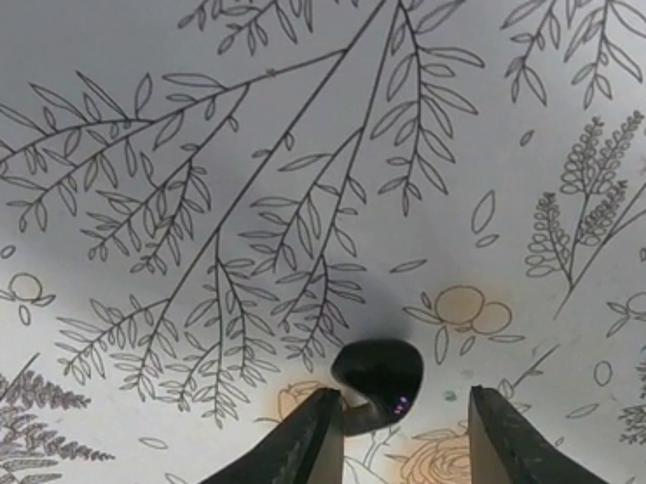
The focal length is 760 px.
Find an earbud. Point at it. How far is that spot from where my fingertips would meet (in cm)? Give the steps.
Where the fingertips would meet: pixel (404, 404), depth ≈ 14.9 cm
Earbud: pixel (377, 364), depth ≈ 14.9 cm
Ahead = object depth - fingertip depth = 14.9 - 14.9 = 0.0 cm
Right of the fingertips ≈ -0.5 cm
Down from the fingertips ≈ -0.8 cm
Distance = sqrt(ahead^2 + right^2 + down^2) = sqrt(0.0^2 + (-0.5)^2 + (-0.8)^2) = 0.9 cm
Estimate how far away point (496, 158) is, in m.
0.131
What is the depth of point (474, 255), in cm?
14.4
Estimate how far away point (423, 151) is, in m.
0.130
